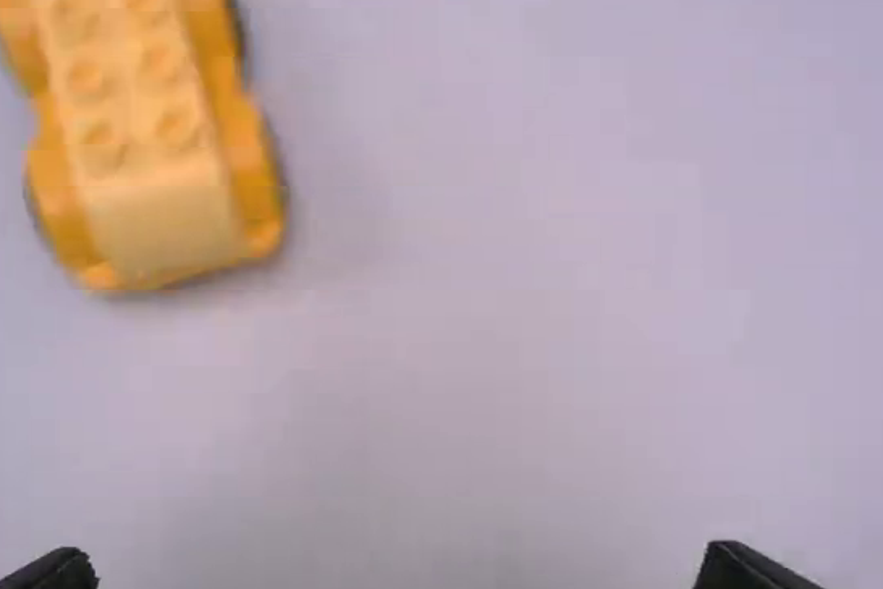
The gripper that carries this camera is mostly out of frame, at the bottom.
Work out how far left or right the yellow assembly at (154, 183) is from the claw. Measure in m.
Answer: left 0.056 m
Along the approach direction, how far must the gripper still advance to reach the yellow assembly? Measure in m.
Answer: approximately 0.077 m
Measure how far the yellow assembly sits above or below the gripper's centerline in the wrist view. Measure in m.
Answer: up 0.044 m
